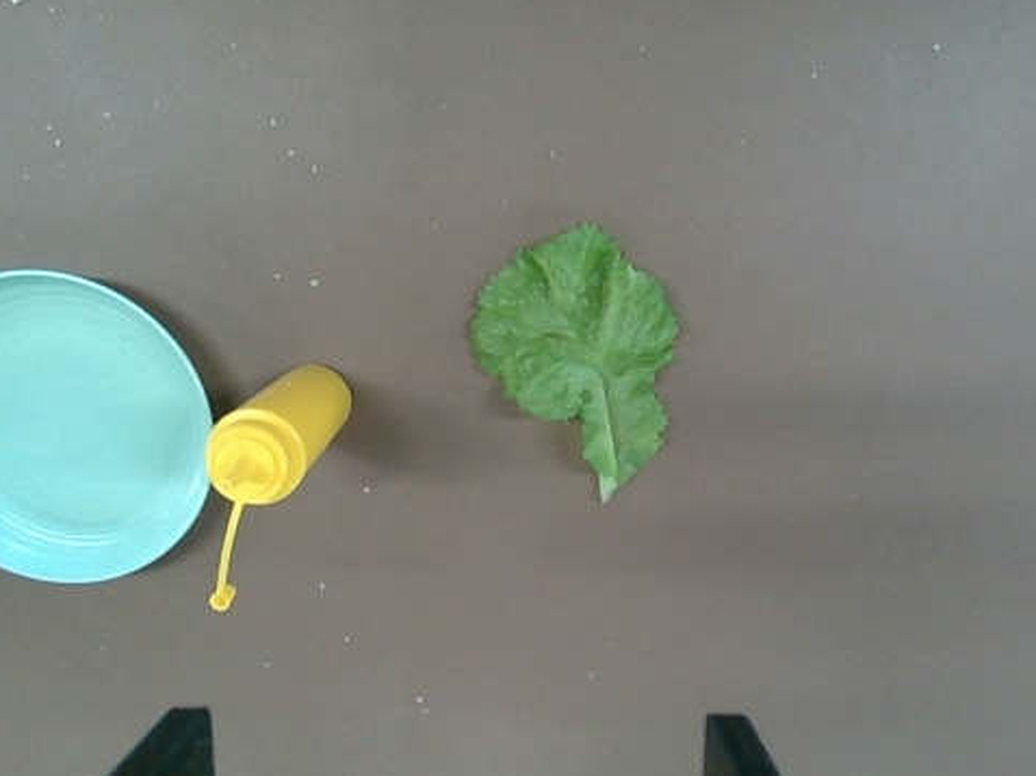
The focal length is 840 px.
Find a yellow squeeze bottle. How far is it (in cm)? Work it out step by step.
Position in the image: (274, 441)
Edge pixels: (206, 447), (287, 497)
Size in pixels = √((287 − 206)² + (497 − 447)²) = 95 px
Real size ≈ 4.3 cm
Depth = focal length × real size ÷ size in pixels = 840 × 4.3 ÷ 95 = 38.0 cm
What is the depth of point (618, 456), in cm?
54.1
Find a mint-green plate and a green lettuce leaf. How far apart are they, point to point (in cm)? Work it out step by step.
Mint-green plate: pixel (42, 428), depth ≈ 53.0 cm
Green lettuce leaf: pixel (581, 345), depth ≈ 51.9 cm
Difference in the image plane ≈ 34.6 cm
Depth difference = 53.0 − 51.9 = 1.1 cm
Straight-line distance = √(difference in the image plane² + depth difference²) = √(34.6² + 1.1²) = 34.6 cm
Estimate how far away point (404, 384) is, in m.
0.533
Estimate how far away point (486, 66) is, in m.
0.486
